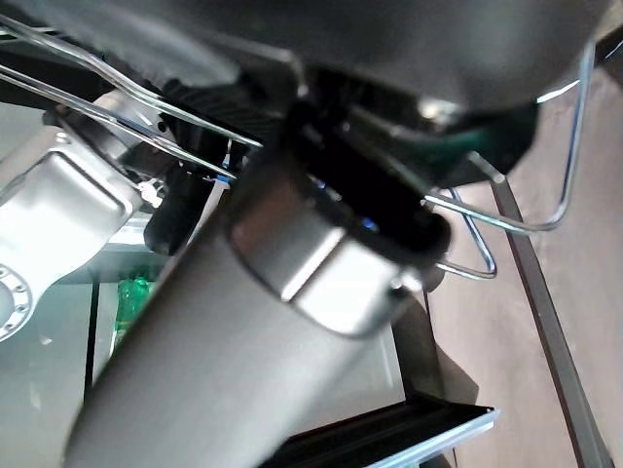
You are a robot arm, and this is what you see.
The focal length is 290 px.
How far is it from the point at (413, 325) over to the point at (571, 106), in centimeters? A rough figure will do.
75 cm
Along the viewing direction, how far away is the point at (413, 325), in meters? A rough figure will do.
1.02 m
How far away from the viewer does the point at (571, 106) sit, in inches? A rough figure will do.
28 in
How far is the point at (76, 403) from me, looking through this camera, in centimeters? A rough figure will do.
55 cm
